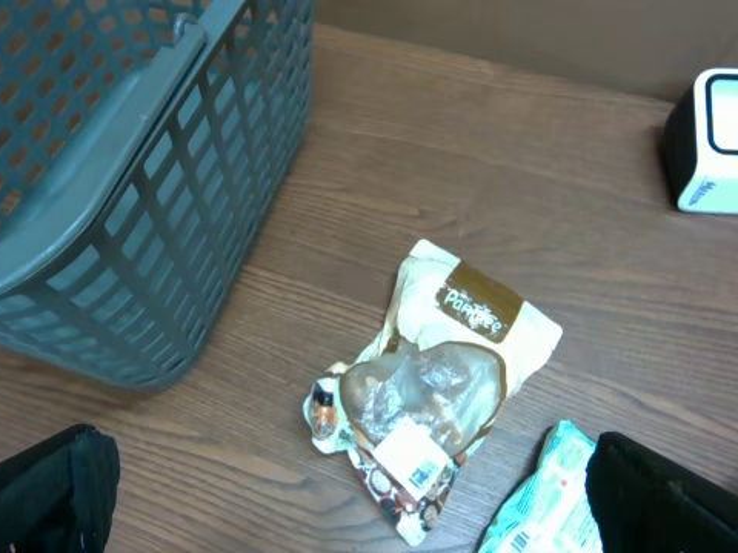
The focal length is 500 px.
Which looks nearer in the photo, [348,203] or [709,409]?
[709,409]

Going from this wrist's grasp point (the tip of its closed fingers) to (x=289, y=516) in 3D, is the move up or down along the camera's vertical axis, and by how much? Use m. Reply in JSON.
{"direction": "down", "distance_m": 0.154}

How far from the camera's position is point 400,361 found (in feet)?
1.349

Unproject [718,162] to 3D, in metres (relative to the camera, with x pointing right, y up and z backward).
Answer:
(0.333, 0.109, -0.486)

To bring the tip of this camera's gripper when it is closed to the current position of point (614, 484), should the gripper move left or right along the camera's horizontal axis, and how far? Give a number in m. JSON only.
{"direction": "right", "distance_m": 0.048}

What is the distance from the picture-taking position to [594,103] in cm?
60.9

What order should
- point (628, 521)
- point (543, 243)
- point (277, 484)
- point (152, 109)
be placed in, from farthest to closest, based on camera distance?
point (543, 243), point (277, 484), point (152, 109), point (628, 521)

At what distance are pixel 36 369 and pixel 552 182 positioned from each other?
1.790 ft

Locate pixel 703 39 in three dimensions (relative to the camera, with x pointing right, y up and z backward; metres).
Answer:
(0.360, 0.256, -0.549)

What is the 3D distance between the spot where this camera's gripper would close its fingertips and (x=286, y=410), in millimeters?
345

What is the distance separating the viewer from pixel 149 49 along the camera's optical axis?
554mm

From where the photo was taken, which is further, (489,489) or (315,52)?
(315,52)

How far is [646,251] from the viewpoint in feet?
1.673

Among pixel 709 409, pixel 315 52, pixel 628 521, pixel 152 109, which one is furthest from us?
pixel 315 52

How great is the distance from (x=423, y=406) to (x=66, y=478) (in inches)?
13.19

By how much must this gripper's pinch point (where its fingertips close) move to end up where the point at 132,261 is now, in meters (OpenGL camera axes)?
(-0.120, 0.042, -0.163)

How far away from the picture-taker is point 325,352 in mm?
450

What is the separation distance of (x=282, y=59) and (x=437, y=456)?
0.328 m

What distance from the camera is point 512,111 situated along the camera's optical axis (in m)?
0.601

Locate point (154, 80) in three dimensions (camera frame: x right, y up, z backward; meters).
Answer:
(-0.103, 0.094, -0.235)

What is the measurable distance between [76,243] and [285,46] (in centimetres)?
24.5

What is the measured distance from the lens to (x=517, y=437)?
0.420 metres

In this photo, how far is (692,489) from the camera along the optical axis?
0.237 ft

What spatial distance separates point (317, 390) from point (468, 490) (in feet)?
0.472

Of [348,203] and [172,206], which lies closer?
[172,206]

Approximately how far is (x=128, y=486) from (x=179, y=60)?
0.330 meters

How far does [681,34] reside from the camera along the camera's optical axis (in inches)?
21.75
